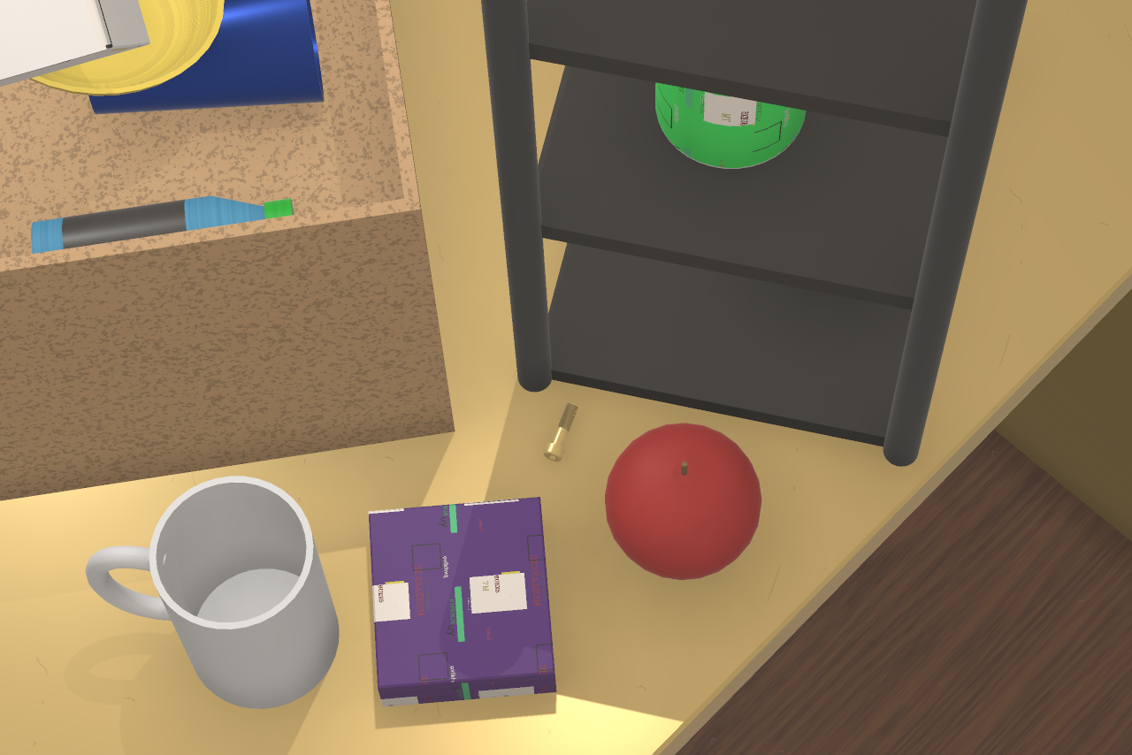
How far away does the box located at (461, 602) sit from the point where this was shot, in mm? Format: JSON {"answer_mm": 1189}
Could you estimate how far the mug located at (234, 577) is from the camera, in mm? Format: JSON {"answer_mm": 1223}
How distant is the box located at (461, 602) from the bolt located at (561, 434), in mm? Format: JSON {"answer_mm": 105}
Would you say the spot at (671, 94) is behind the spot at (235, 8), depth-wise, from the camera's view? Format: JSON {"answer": false}
